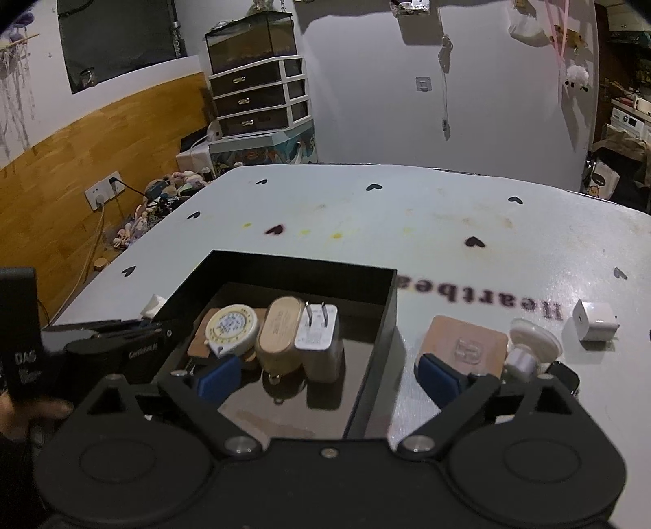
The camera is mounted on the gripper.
**Locate the round tape measure and estimate the distance from the camera (cm).**
(231,331), 24.7 cm

**Say which is more distant from the camera: point (389,32) or the white plug charger at (320,338). Tell me briefly.**
That's point (389,32).

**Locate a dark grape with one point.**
I can't tell, because I don't see any dark grape.

**What is the depth value of the white suction cup? Tell me briefly.**
Close to 19.2 cm.

**Locate the tan oval case and estimate the distance from the camera (cm).**
(281,331), 23.9 cm

